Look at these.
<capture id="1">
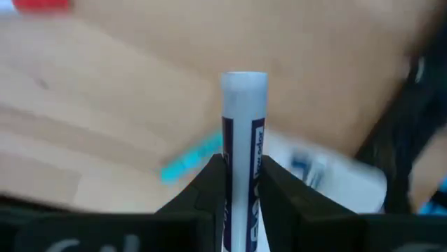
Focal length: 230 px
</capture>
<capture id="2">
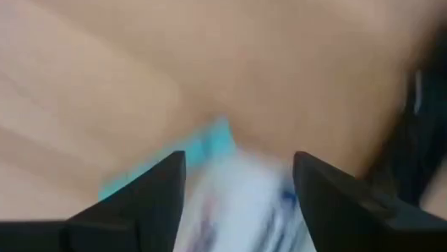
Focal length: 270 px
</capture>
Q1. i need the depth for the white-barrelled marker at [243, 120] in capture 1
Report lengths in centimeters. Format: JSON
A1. {"value_cm": 8.1}

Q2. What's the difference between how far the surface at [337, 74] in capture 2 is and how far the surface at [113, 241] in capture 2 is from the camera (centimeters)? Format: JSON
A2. {"value_cm": 22.2}

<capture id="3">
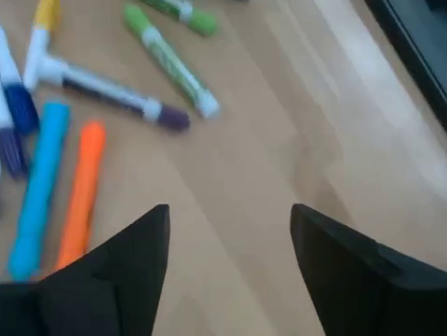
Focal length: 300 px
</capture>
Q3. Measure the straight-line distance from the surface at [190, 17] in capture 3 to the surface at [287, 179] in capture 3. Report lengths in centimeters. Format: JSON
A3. {"value_cm": 18.5}

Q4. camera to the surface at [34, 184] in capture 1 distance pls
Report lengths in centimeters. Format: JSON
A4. {"value_cm": 23.4}

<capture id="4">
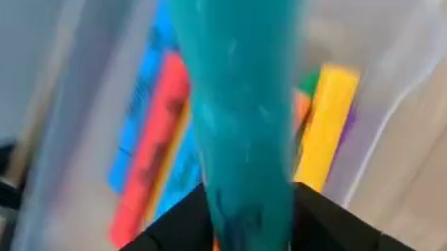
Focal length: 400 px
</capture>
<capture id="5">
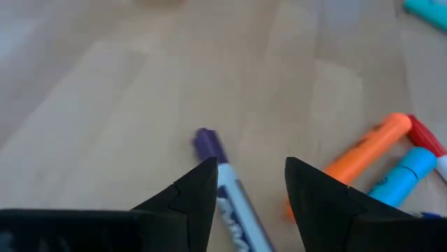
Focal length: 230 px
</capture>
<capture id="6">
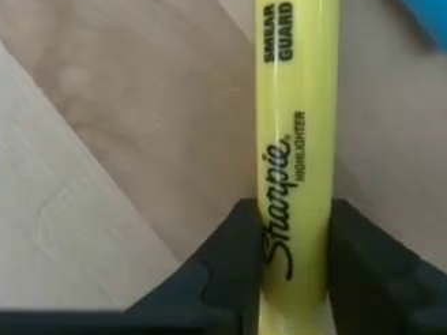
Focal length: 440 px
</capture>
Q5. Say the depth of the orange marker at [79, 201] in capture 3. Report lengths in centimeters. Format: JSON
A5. {"value_cm": 20.9}

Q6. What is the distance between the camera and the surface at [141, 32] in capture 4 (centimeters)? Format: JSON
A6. {"value_cm": 24.6}

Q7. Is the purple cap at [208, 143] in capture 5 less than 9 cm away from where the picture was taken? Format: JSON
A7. {"value": false}

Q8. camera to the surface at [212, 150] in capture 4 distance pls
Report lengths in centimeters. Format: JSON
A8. {"value_cm": 7.0}

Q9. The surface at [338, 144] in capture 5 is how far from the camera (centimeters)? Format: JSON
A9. {"value_cm": 17.2}

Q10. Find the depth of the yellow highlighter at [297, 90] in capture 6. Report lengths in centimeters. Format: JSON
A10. {"value_cm": 8.1}

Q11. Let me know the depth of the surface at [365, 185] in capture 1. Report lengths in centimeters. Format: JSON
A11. {"value_cm": 21.3}

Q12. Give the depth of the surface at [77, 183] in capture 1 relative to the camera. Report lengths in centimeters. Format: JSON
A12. {"value_cm": 24.2}

